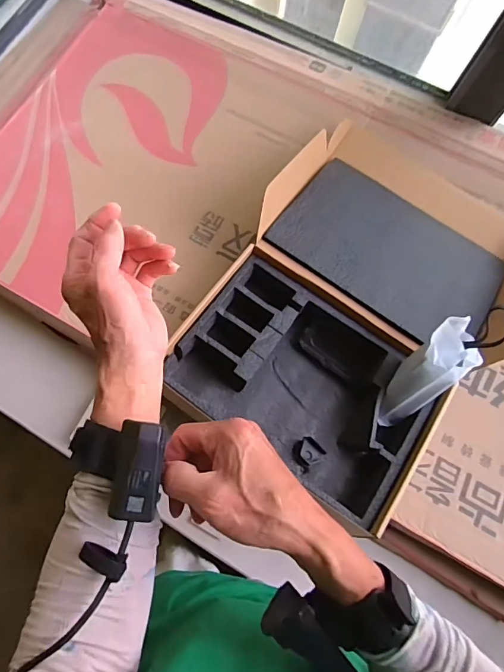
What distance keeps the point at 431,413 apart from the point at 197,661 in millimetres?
470

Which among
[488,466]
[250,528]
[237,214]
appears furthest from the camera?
[237,214]

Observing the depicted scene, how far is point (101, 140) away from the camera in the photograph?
0.842 meters

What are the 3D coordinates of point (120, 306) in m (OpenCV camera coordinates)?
(-0.106, -0.023, 0.345)

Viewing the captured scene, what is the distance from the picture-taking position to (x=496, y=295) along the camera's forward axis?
791 mm

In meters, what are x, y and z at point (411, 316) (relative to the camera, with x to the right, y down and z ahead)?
(0.233, -0.028, 0.706)

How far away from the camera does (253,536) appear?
30.8 centimetres

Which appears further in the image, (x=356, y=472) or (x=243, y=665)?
(x=356, y=472)

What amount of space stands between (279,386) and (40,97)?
0.754m

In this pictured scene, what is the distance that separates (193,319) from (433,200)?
526mm

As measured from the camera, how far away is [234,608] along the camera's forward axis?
1.423 ft

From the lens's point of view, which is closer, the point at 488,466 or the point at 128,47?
the point at 488,466

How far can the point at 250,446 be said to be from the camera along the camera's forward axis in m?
0.329

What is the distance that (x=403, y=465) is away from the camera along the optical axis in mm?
633

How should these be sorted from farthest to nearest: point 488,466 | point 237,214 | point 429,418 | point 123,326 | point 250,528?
point 237,214 > point 488,466 > point 429,418 > point 123,326 > point 250,528

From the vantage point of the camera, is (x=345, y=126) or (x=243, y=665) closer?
(x=243, y=665)

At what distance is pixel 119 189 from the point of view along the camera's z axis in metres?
0.819

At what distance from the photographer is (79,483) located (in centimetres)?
33.9

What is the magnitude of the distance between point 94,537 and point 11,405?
560mm

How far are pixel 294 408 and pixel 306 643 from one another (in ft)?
1.293

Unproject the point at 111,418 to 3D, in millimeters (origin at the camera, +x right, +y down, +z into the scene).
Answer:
(-114, 67, 347)

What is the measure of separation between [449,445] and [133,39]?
3.171 feet

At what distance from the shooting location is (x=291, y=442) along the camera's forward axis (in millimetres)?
685
